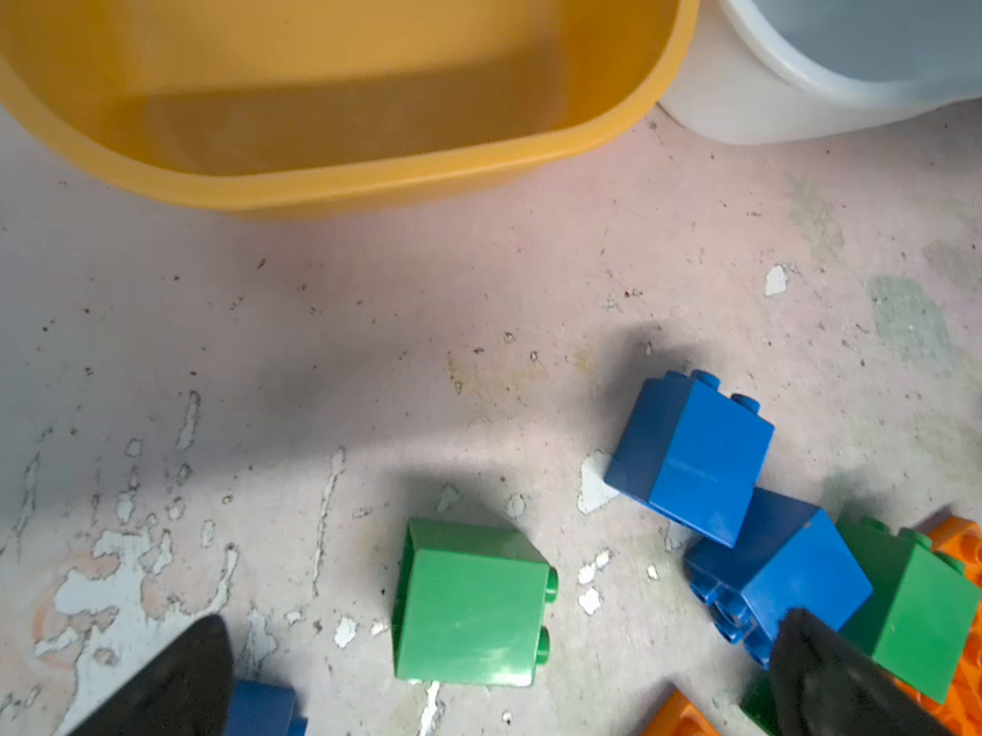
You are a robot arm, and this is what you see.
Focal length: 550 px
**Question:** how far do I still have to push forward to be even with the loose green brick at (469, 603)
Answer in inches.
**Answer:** 1.6 in or so.

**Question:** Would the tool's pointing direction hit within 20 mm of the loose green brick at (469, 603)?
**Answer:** No

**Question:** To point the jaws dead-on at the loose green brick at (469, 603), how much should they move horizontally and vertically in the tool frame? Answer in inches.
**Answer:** You'd move 0.3 in to the left and 1.7 in down.

